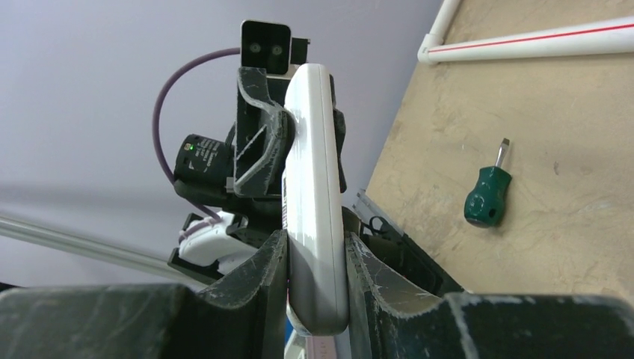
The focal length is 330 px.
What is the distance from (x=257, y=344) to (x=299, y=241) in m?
0.07

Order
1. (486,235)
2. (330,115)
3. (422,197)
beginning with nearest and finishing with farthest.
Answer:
(330,115)
(486,235)
(422,197)

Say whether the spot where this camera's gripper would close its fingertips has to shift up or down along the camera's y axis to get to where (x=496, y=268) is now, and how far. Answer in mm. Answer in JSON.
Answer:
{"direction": "down", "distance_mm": 52}

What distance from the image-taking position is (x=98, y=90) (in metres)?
0.63

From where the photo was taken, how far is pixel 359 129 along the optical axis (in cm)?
70.9

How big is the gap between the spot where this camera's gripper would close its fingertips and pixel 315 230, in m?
0.02

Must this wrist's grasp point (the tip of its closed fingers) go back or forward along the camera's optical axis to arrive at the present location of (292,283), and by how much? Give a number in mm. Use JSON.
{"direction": "back", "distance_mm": 27}

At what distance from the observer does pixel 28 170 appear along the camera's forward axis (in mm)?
653

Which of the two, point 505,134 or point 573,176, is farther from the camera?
point 505,134

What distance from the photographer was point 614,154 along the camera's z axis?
0.23 metres

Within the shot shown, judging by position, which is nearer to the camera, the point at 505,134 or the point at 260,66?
the point at 260,66

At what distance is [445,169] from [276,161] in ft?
1.06

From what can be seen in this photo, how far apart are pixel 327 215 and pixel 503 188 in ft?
0.83

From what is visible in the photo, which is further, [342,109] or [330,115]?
[342,109]

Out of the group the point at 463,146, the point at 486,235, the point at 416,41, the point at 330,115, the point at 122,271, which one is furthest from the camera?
the point at 122,271

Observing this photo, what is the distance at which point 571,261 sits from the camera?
0.24 metres

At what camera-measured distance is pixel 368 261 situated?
0.10 metres

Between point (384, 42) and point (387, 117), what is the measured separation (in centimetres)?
15.3

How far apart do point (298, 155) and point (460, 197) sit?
30.1 cm

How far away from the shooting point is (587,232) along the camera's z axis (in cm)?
23.2

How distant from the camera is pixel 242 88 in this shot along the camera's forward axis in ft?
0.74

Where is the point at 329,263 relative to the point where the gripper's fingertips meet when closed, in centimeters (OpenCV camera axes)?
(0.4, 0.3, -2.9)

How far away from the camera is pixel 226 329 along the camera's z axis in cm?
4.7

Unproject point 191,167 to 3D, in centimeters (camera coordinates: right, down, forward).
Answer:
(-12.0, -1.5, 29.5)

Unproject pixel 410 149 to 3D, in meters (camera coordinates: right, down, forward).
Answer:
(0.151, -0.060, 0.565)

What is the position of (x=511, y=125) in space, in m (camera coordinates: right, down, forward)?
(0.200, -0.062, 0.342)

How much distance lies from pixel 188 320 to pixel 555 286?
0.28 m
